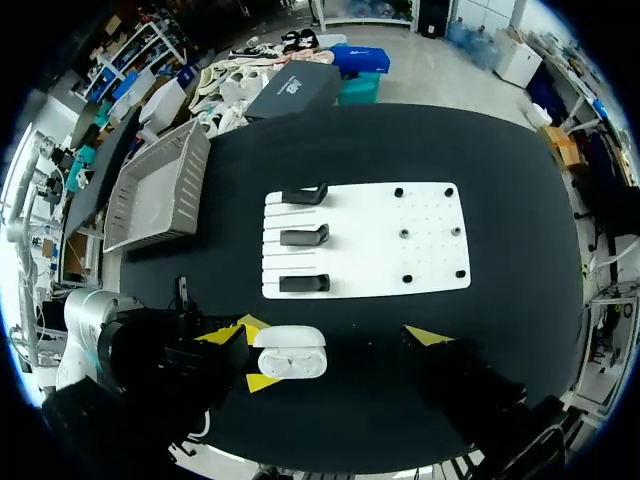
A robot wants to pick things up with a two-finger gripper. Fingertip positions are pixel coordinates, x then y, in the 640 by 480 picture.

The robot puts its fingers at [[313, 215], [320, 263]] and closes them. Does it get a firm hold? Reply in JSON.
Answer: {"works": true}

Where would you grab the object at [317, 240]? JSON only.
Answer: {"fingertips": [[307, 224], [308, 255]]}

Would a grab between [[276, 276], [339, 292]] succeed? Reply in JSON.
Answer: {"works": true}

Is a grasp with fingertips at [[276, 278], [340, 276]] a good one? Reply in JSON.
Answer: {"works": true}

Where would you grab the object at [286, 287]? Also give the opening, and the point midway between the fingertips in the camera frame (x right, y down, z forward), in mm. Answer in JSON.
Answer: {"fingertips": [[307, 268], [308, 299]], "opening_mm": 42, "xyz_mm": [-22, 44, 278]}

